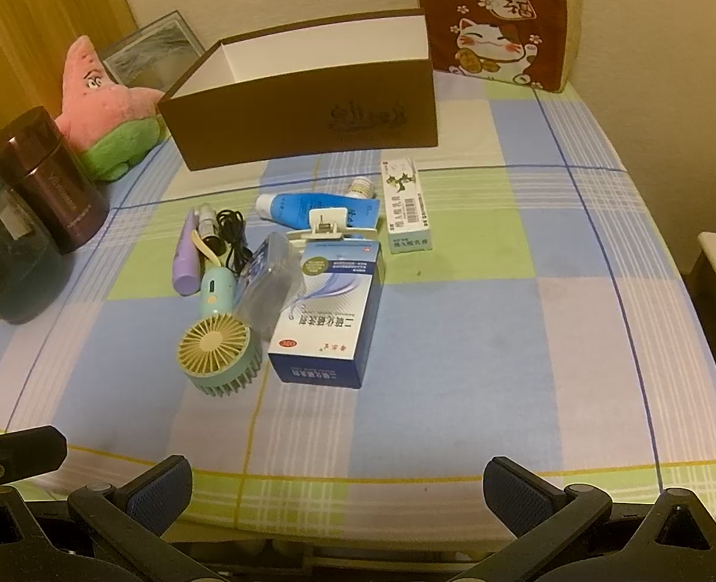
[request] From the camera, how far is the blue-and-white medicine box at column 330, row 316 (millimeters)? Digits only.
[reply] 326
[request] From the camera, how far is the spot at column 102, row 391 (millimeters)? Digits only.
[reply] 362
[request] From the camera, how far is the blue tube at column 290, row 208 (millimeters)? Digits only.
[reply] 457
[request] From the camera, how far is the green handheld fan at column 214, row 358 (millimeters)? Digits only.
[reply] 327
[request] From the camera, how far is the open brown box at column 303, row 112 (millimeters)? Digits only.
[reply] 506
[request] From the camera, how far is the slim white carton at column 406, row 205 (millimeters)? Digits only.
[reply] 424
